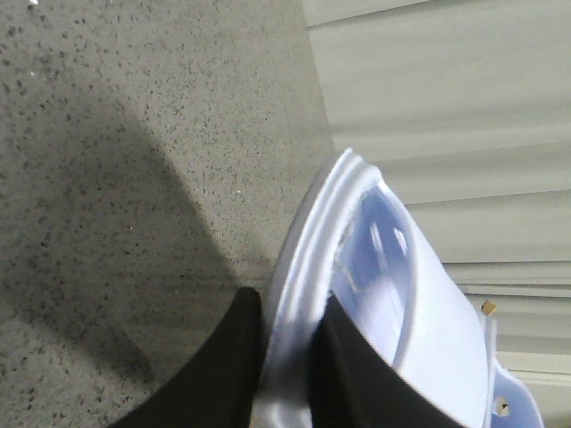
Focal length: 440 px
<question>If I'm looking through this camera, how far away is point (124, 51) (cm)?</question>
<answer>Point (124, 51) sits about 21.4 centimetres away.</answer>
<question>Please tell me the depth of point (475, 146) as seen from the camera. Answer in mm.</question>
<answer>Somewhere near 672 millimetres.</answer>
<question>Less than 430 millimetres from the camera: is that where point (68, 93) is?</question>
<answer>yes</answer>
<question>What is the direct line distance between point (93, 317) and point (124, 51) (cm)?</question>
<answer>About 12.5 centimetres, straight-line.</answer>
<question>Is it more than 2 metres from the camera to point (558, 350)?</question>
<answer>no</answer>
